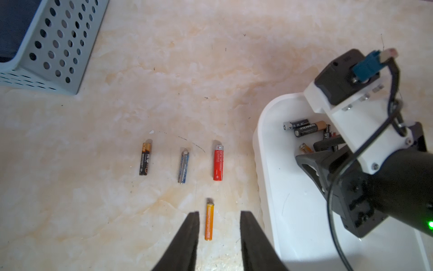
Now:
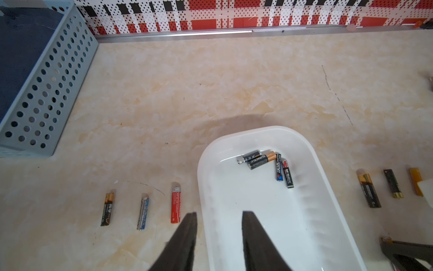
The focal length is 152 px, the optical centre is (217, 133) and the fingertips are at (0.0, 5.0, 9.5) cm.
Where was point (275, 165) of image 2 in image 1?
[323, 136]
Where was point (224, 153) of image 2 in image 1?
[276, 116]
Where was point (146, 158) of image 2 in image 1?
[183, 111]
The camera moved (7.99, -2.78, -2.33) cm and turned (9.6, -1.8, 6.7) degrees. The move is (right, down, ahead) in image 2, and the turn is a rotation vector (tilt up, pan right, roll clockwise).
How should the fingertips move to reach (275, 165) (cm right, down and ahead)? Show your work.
Match in image 1: (323, 136)
Lens distortion: small
Without the rotation = (323, 136) rotated by (-9.6, 1.8, -6.7) degrees = (333, 149)
Parallax in x = 333 - 275 = 58 px
Pixels from centre = 333 - 217 = 116 px
Depth = (focal length * move right - pixels from centre * move ahead) / parallax = (152 * 7.99 - 116 * (-2.33)) / 58 = (1214.48 - (-270.28)) / 58 = 1484.76 / 58 = 25.6 cm
Right of the camera ≈ 9.7 cm
Down from the camera ≈ 5.0 cm
From the fingertips = (right, down, depth) - fingertips = (9.7, 5.0, 25.6) - (0.0, 5.0, 9.5) = (9.7, 0.0, 16.1) cm
Between the fingers? no
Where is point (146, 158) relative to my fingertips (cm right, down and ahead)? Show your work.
Match in image 1: (183, 111)
Lens distortion: small
Without the rotation = (183, 111) rotated by (-9.6, 1.8, -6.7) degrees = (187, 140)
Parallax in x = 187 - 146 = 41 px
Pixels from centre = 187 - 217 = -30 px
Depth = (focal length * move right - pixels from centre * move ahead) / parallax = (152 * 7.99 - (-30) * (-2.33)) / 41 = (1214.48 - 69.9) / 41 = 1144.58 / 41 = 27.9 cm
Right of the camera ≈ -13.1 cm
Down from the camera ≈ 4.2 cm
From the fingertips = (right, down, depth) - fingertips = (-13.1, 4.2, 27.9) - (0.0, 5.0, 9.5) = (-13.1, -0.8, 18.4) cm
Between the fingers? no
